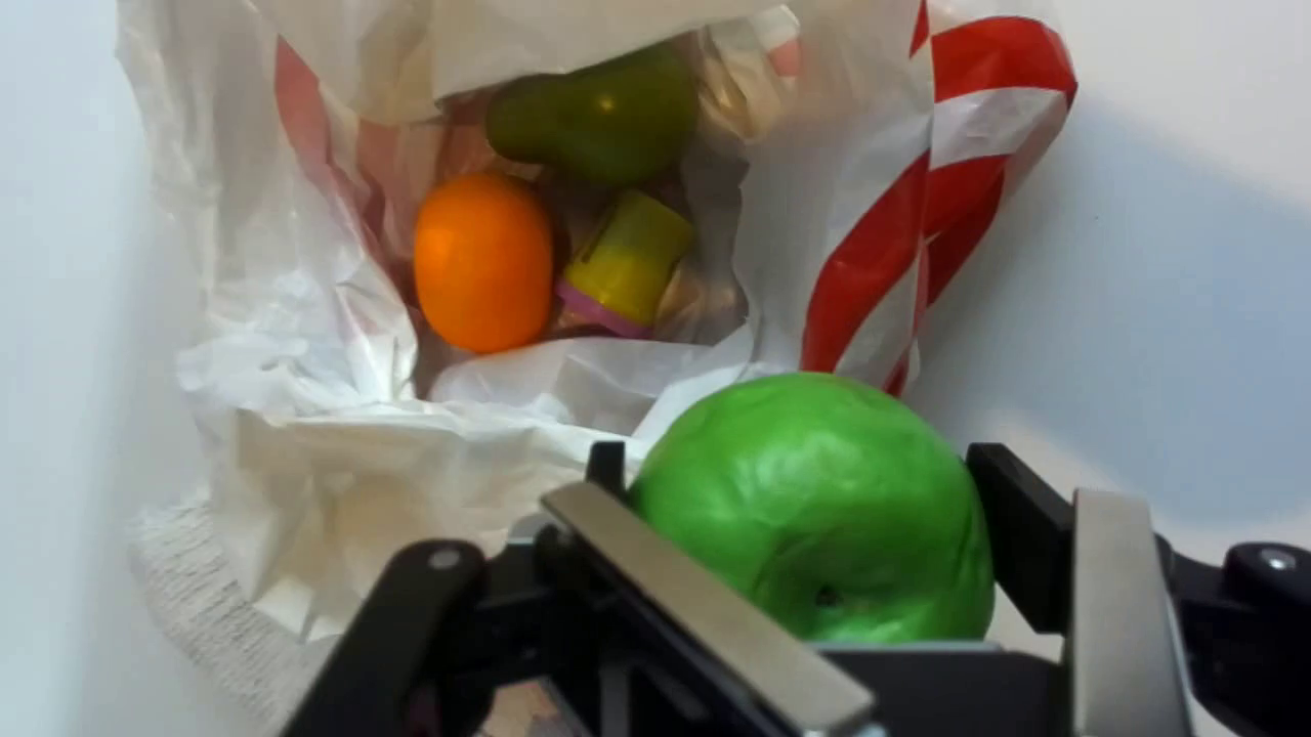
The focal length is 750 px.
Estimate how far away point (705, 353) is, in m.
0.303
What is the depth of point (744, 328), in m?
0.294
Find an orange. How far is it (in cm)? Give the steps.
Position in the image: (484, 221)
Edge pixels: (482, 173), (482, 352)
Apparent span = 352 - 173 = 179 px
Real span ~ 8.0 cm
Depth = focal length * real span / apparent span = 750 * 8.0 / 179 = 33.5 cm
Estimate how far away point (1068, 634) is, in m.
0.095
